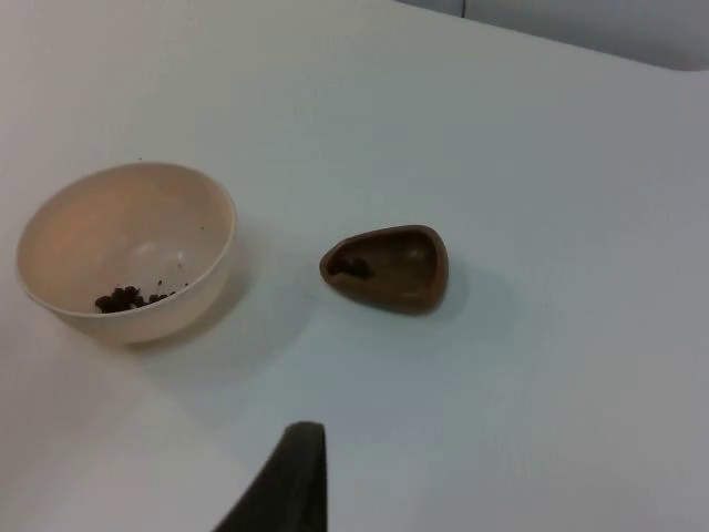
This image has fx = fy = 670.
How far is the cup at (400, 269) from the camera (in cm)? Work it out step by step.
Physical span ≈ 9.3 cm
Opposite edges: (319, 269), (448, 269)
Span in pixels = 448 - 319 = 129 px
Depth = focal length * physical span / span in pixels = 670 * 9.3 / 129 = 48.3 cm
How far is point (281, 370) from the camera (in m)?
0.46
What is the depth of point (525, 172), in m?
0.58
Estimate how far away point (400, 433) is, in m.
0.42
